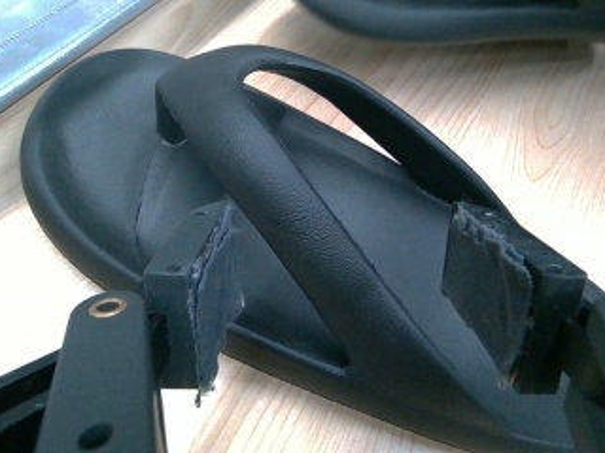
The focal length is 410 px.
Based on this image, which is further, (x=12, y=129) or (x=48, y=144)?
(x=12, y=129)

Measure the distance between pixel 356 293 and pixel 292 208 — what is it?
3.4 centimetres

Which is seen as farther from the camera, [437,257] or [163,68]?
[163,68]

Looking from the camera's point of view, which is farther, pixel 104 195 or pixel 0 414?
pixel 104 195

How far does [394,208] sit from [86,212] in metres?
0.126

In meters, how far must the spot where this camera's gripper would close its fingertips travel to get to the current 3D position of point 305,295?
0.035

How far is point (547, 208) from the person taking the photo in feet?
0.755

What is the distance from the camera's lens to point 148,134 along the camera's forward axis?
18.2cm

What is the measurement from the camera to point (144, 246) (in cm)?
15.8

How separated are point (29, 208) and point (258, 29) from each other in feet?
0.526

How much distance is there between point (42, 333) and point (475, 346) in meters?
0.162

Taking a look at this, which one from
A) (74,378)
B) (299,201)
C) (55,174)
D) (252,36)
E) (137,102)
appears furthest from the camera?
(252,36)

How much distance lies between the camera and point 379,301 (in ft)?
0.435

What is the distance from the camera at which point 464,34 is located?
23.5 cm

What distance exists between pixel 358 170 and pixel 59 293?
0.133 m

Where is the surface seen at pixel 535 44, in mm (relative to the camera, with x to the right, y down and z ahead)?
(170, -133, 297)

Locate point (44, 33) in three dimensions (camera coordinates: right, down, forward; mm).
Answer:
(-132, -99, 208)

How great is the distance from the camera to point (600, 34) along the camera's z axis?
0.267 metres

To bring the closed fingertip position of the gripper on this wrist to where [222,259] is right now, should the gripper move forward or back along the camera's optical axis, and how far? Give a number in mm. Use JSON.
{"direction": "back", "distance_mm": 25}

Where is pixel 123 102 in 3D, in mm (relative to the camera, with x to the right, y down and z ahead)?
(-81, -56, 185)

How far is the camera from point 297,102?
22.7cm

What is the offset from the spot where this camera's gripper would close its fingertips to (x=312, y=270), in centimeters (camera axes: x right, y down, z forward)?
(-0.6, 1.2, 2.2)

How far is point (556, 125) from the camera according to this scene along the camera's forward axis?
0.263 metres

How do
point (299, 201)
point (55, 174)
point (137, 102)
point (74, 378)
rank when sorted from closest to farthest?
point (74, 378) → point (299, 201) → point (55, 174) → point (137, 102)

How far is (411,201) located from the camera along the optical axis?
0.600 feet

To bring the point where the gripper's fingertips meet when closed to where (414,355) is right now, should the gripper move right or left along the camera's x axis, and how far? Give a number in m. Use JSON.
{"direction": "right", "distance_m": 0.028}

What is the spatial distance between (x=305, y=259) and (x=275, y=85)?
5.18 inches
